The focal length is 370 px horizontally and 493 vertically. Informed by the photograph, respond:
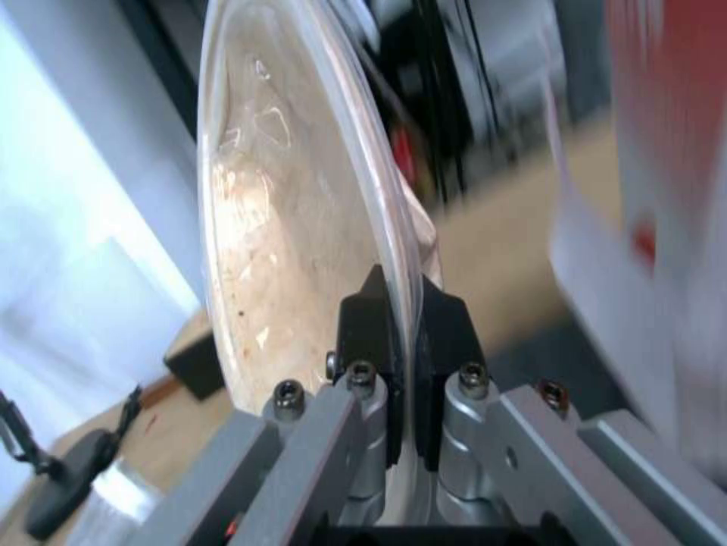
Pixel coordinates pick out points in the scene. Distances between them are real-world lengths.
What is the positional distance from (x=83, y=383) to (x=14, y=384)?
0.489ft

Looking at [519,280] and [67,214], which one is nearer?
[519,280]

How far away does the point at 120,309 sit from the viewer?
626 mm

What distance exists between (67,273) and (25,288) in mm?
99

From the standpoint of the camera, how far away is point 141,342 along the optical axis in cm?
65.1

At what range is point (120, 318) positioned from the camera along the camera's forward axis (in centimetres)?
63.3

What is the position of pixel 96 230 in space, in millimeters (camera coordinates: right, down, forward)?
(-452, -55, 609)

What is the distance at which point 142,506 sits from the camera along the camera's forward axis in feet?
1.284

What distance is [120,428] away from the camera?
65.9 centimetres

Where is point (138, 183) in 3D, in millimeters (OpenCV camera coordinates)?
(-380, -114, 609)

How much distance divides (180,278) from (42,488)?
1.189 ft

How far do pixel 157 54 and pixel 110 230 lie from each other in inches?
9.24

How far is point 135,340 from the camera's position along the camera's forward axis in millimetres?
652

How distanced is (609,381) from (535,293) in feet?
0.377

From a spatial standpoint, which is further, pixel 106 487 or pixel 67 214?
pixel 67 214

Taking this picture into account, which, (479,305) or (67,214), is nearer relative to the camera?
(479,305)

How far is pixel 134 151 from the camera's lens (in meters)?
0.614

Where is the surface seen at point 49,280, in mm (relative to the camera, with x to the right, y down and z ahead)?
(-571, 7, 654)

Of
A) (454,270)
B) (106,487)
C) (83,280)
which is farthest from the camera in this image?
(83,280)

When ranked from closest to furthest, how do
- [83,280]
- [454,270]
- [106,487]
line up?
[106,487]
[454,270]
[83,280]

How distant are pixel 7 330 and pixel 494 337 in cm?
89.3

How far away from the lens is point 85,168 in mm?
566

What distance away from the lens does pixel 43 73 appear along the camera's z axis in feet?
1.686
